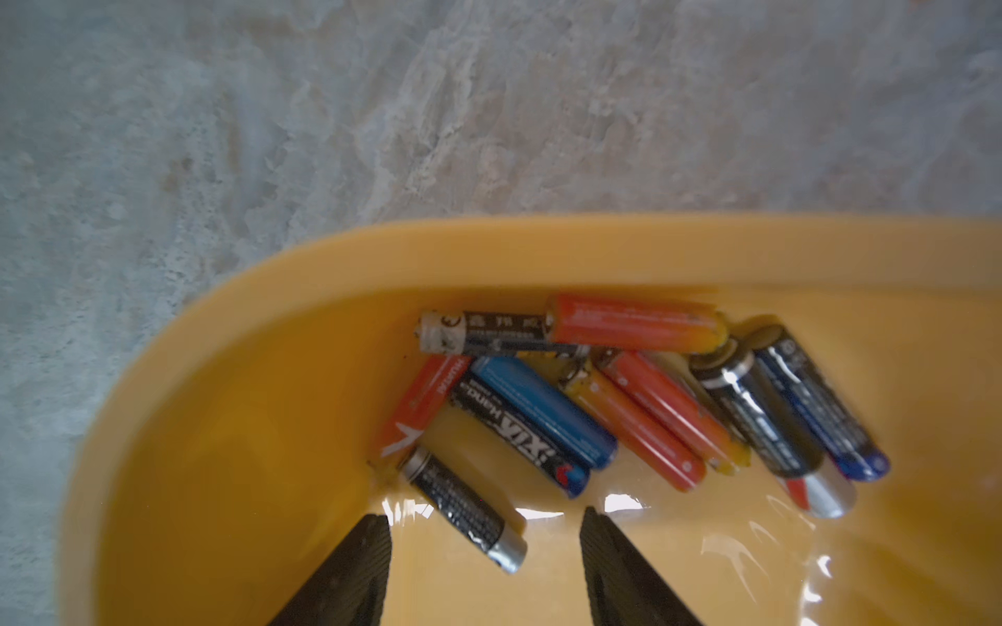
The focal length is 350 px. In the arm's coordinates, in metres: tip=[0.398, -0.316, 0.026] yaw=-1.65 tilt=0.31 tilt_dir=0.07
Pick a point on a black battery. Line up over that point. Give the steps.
Black battery: at (461, 503)
Going straight down, the gripper lands at: (490, 508)
Gap right in the image ≈ -0.008 m
Gap up in the image ≈ 0.002 m
Image right, in the arm's axes = (cos(yaw), sin(yaw)) = (cos(-1.65), sin(-1.65)) = (-0.079, -0.997)
Image up, in the arm's axes = (-sin(yaw), cos(yaw)) = (0.997, -0.079)
Move = gap right · image right + gap up · image up = -0.008 · (-0.079, -0.997) + 0.002 · (0.997, -0.079) = (0.003, 0.008) m
Goal = tip + move = (0.398, -0.316) + (0.003, 0.008) = (0.401, -0.308) m
Length of the move = √(0.003² + 0.008²) = 0.009 m
Lined up before moving (within 0.02 m)? 0.009 < 0.02, so yes
